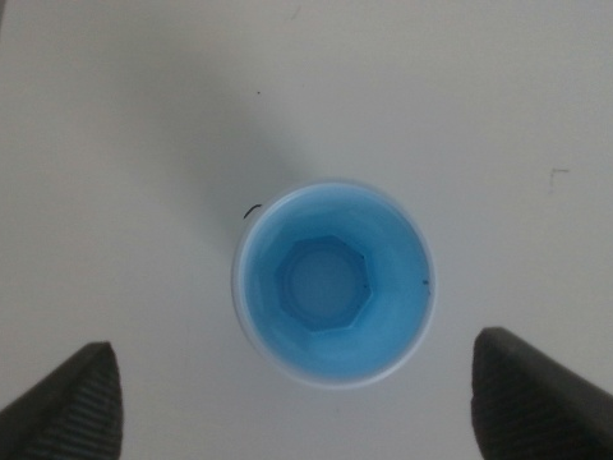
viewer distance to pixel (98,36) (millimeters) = 301
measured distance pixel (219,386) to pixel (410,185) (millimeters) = 134
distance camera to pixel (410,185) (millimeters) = 287
